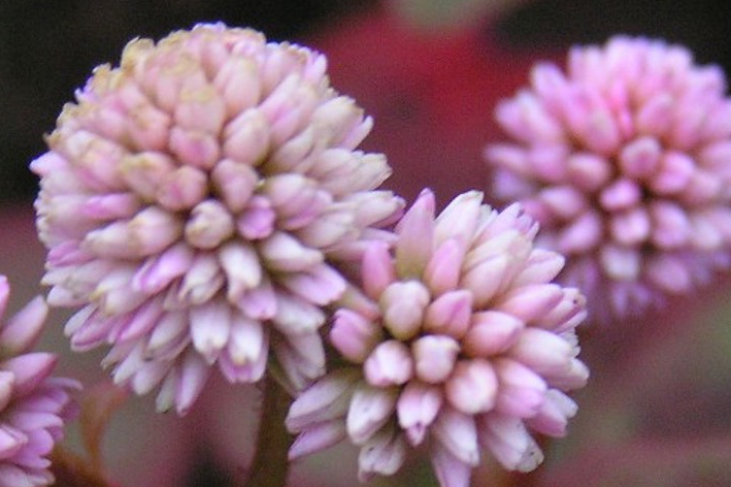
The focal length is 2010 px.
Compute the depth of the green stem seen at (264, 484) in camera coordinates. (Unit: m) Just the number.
0.065

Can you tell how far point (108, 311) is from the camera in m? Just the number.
0.057

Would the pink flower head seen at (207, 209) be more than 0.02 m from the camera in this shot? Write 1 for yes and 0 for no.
1

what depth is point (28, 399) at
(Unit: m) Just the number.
0.062

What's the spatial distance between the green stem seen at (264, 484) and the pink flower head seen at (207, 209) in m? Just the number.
0.011

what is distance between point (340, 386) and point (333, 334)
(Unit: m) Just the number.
0.002

